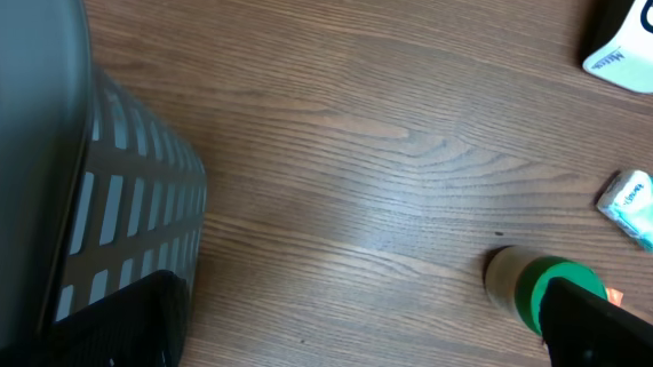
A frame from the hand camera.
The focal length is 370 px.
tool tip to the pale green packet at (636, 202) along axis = 23.8 cm
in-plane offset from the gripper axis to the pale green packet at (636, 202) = right 27.1 cm and down 12.3 cm
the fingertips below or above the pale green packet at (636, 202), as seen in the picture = below
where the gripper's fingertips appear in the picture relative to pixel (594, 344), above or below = above
